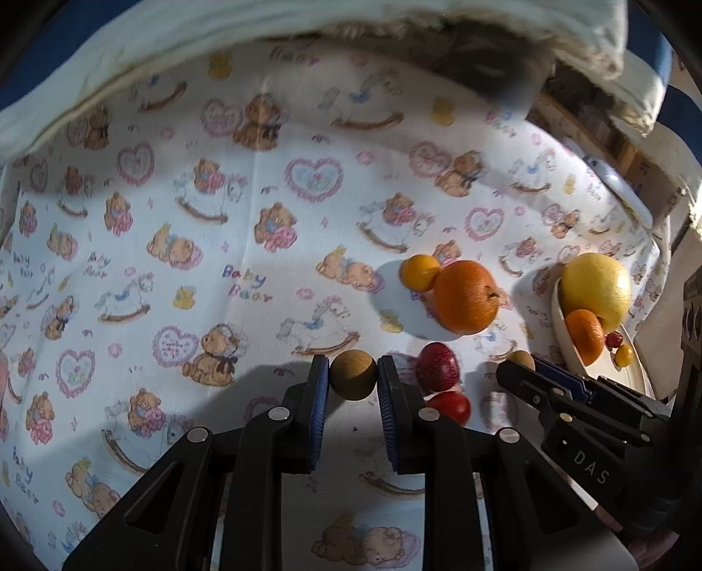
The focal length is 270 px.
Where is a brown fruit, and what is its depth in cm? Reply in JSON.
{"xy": [353, 375], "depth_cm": 10.9}
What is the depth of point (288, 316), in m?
0.16
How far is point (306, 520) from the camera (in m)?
0.08
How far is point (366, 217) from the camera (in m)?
0.18
